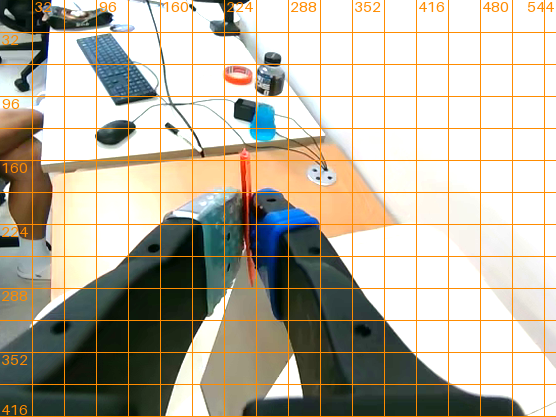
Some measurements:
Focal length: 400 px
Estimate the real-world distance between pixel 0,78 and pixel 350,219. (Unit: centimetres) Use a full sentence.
The distance separating pixel 0,78 and pixel 350,219 is roughly 241.7 cm.

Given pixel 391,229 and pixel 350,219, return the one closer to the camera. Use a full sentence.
For pixel 391,229 versus pixel 350,219, closer to the camera is pixel 391,229.

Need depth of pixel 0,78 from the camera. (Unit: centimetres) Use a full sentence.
The distance from the camera to pixel 0,78 is 231.7 cm.

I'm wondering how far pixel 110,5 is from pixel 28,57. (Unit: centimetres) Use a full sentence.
Pixel 28,57 and pixel 110,5 are 139.8 cm apart.

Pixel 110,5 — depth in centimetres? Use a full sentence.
The scene depth at pixel 110,5 is 150.4 cm.

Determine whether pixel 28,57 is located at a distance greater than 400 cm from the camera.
No

